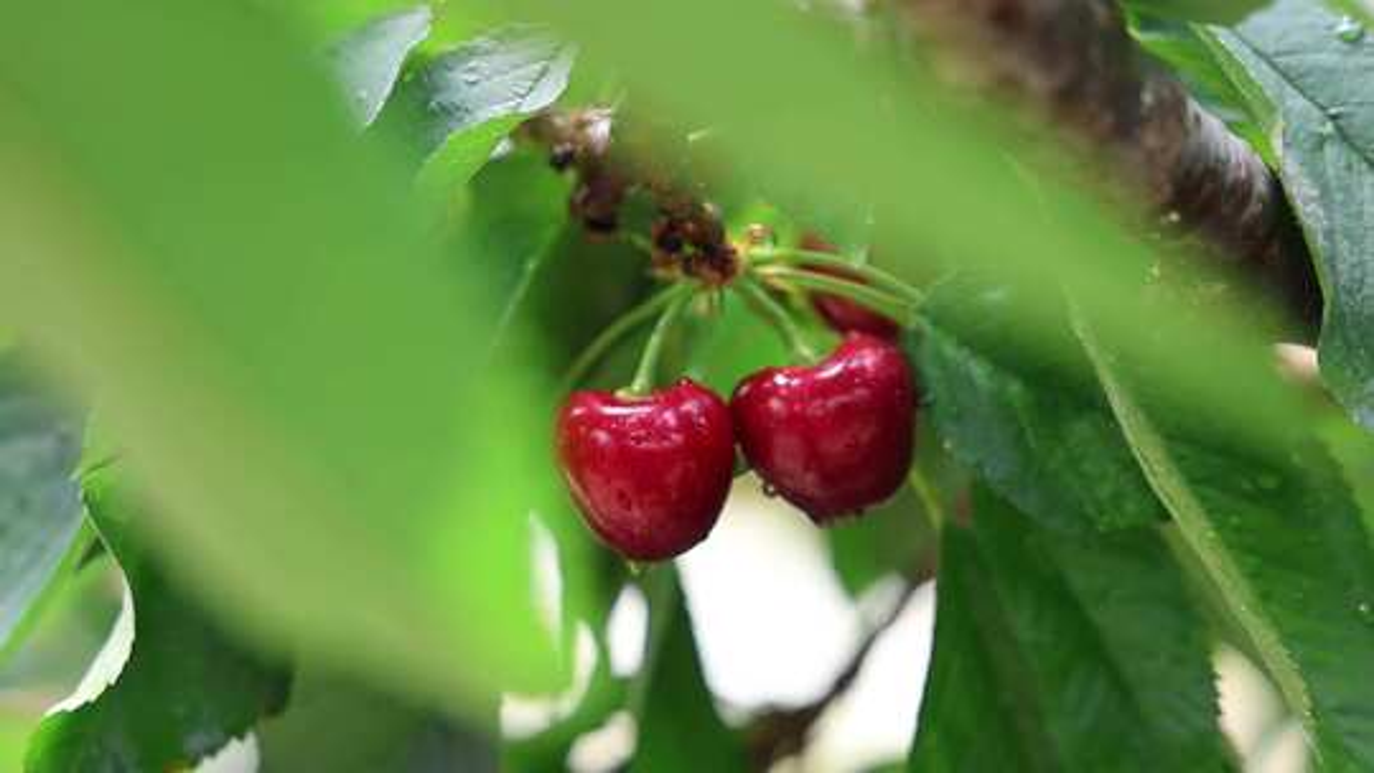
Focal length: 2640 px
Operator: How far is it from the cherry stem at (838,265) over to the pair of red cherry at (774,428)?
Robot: About 4.2 cm.
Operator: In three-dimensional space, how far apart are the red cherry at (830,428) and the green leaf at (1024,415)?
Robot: About 2.8 cm.
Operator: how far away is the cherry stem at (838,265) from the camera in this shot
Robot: About 38.4 cm.
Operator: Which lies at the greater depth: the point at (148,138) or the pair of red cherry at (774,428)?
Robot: The pair of red cherry at (774,428).
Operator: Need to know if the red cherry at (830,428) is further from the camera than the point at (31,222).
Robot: Yes.
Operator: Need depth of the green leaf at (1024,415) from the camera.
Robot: About 35.6 cm.
